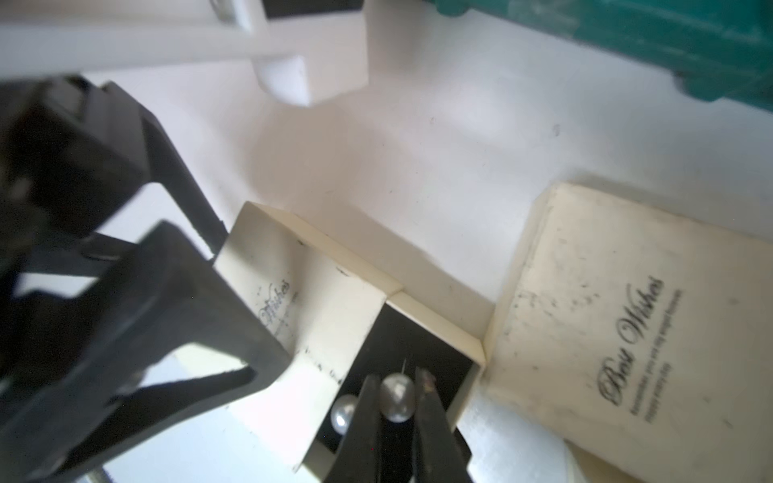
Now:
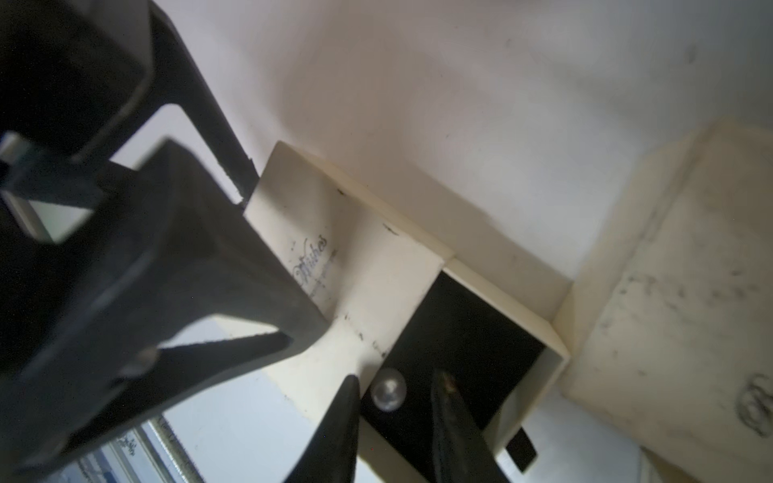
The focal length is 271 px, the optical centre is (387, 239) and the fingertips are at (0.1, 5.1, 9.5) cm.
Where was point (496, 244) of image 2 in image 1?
[436, 277]
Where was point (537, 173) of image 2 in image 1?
[461, 218]
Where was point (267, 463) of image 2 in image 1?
out of view
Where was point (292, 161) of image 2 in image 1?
[258, 217]
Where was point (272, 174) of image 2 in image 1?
[240, 230]
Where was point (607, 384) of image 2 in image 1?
[512, 380]
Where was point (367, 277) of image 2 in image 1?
[323, 313]
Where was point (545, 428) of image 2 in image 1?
[474, 424]
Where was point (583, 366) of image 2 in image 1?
[495, 367]
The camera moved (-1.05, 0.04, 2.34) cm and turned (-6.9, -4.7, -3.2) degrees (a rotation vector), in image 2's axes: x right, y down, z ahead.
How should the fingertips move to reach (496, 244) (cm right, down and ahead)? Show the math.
Match in image 1: (436, 277)
Lens distortion: small
Without the rotation = (436, 277) rotated by (6.9, 4.7, 3.2) degrees = (457, 248)
Disparity in x = 457 − 496 = -39 px
Pixels from centre = 457 − 387 = 70 px
Depth = (focal length × move right − pixels from centre × move ahead) / disparity = (271 × (-1.05) − 70 × 2.34) / (-39) = (-284.55 − 163.8) / (-39) = -448.35 / (-39) = 11.5 cm
Right of the camera = (x − centre x) × depth / focal length = (496 − 387) × 11.5 / 271 = 4.6 cm
Down from the camera = (y − centre y) × depth / focal length = (244 − 239) × 11.5 / 271 = 0.2 cm
From the fingertips = (right, down, depth) − fingertips = (4.6, 0.2, 11.5) − (0.1, 5.1, 9.5) = (4.5, -4.9, 2.0) cm
Between the fingers? no
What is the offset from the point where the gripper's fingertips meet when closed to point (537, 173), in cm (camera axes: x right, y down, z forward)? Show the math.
Match in image 1: (461, 218)
Lens distortion: small
Without the rotation = (461, 218) rotated by (6.9, 4.7, 3.2) degrees = (489, 189)
Disparity in x = 489 − 537 = -48 px
Pixels from centre = 489 − 387 = 102 px
Depth = (focal length × move right − pixels from centre × move ahead) / disparity = (271 × (-1.05) − 102 × 2.34) / (-48) = (-284.55 − 238.68) / (-48) = -523.23 / (-48) = 10.9 cm
Right of the camera ≈ 6.0 cm
Down from the camera ≈ -2.4 cm
From the fingertips = (right, down, depth) − fingertips = (6.0, -2.4, 10.9) − (0.1, 5.1, 9.5) = (5.9, -7.5, 1.4) cm
Between the fingers? no
